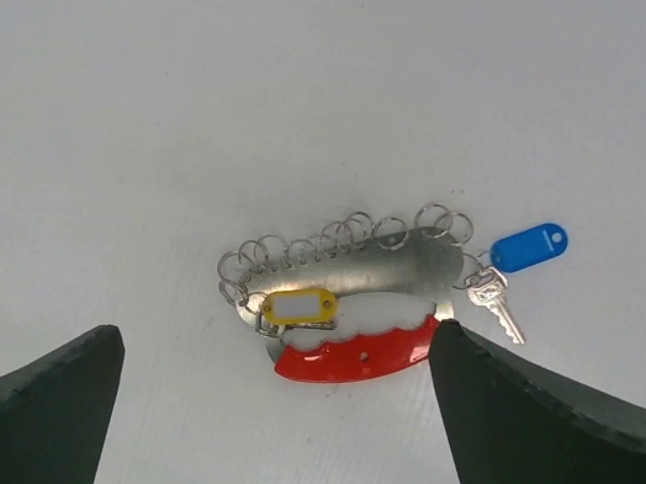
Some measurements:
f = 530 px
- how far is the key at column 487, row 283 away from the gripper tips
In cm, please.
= 22.9
